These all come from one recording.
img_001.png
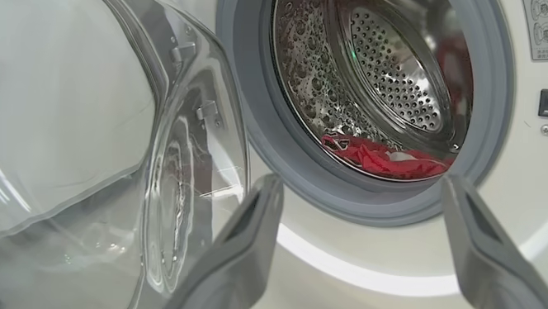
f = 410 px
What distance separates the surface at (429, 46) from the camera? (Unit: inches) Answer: Close to 25.5 inches.
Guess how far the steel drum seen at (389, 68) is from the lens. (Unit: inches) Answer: Close to 28.1 inches.
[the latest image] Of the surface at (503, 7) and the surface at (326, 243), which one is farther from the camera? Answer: The surface at (326, 243) is farther.
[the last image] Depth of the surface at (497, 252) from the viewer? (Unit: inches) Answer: Its depth is about 2.8 inches.
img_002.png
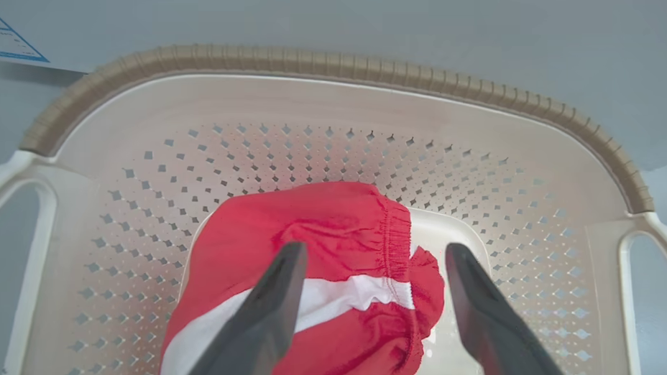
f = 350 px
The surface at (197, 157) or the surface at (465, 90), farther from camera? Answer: It's the surface at (197, 157).
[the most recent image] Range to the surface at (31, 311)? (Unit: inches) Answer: 6.0 inches.
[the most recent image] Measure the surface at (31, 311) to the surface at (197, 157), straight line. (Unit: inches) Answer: roughly 4.0 inches
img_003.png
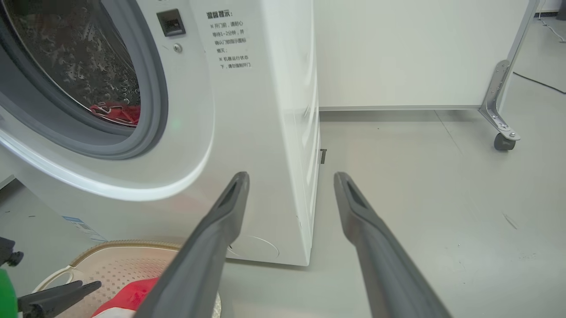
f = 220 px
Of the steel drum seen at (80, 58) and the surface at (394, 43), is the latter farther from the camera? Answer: Yes
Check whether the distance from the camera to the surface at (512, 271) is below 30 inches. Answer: Yes
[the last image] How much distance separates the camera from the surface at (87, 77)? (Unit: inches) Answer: It's 18.3 inches away.
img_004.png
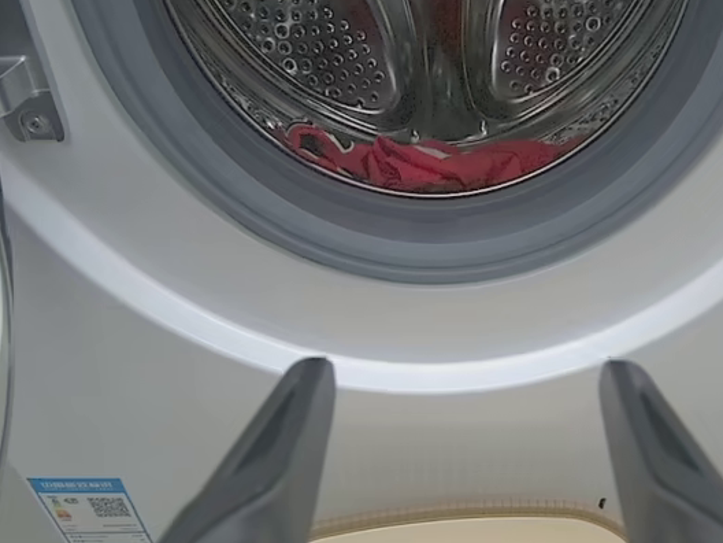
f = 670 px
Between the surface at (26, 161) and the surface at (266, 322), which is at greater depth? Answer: The surface at (266, 322), it's more distant.
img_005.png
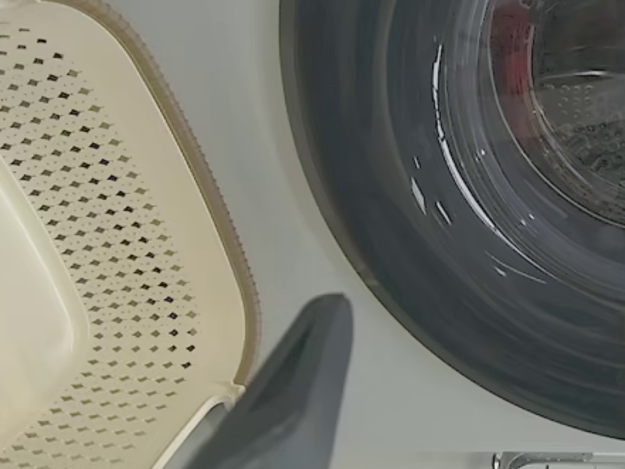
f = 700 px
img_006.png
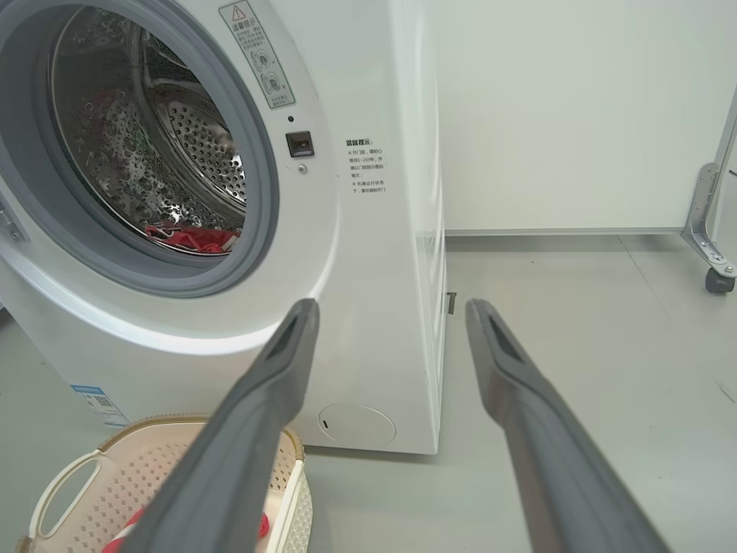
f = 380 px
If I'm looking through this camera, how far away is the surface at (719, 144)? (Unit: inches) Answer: Looks like 27.7 inches.
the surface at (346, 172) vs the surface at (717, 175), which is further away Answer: The surface at (717, 175) is deeper.
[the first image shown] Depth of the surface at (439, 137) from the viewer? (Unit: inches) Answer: About 27.7 inches.
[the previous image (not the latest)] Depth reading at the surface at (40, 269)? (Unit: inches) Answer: Somewhere near 20.6 inches.
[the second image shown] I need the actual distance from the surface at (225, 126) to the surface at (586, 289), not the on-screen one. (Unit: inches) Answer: Roughly 8.2 inches in a straight line.
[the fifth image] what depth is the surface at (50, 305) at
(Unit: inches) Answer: It's roughly 20.8 inches from the lens.
